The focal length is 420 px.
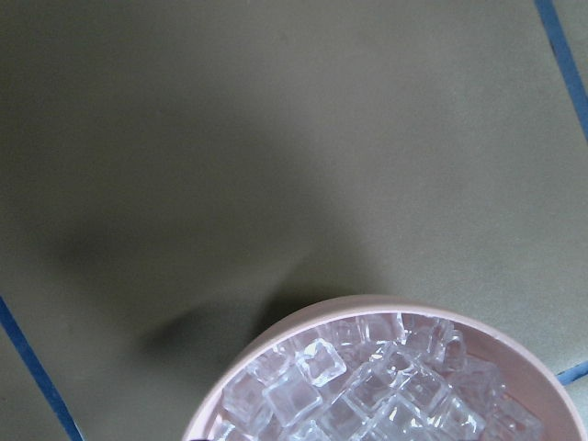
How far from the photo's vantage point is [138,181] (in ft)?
0.900

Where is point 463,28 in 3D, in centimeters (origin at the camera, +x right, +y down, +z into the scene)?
(10.5, -11.9, 26.4)

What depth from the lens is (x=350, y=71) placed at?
0.267 m

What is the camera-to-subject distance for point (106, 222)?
27.8 cm

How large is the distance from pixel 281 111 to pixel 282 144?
2.1 cm

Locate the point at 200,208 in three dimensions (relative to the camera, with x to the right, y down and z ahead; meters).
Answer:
(-0.062, -0.007, 0.277)

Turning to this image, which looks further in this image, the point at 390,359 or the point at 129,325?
the point at 129,325

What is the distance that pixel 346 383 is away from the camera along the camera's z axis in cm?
23.3

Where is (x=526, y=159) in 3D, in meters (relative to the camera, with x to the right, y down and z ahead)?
(0.151, -0.039, 0.276)

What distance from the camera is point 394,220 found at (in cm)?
28.1

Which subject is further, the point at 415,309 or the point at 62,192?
the point at 62,192

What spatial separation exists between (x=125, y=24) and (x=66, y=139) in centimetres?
8.1

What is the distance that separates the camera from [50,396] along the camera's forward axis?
292 mm

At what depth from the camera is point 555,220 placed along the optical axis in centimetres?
28.3

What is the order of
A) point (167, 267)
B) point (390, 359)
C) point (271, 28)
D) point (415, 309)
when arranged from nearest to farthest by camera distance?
point (415, 309) < point (390, 359) < point (271, 28) < point (167, 267)

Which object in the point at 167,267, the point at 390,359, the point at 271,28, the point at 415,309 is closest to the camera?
the point at 415,309

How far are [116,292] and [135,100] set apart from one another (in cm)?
12.6

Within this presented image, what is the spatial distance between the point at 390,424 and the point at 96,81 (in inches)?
10.56

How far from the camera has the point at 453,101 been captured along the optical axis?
0.887 ft

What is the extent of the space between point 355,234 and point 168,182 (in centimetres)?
12.6

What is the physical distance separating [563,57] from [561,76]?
12 millimetres

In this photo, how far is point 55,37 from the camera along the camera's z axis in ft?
0.855
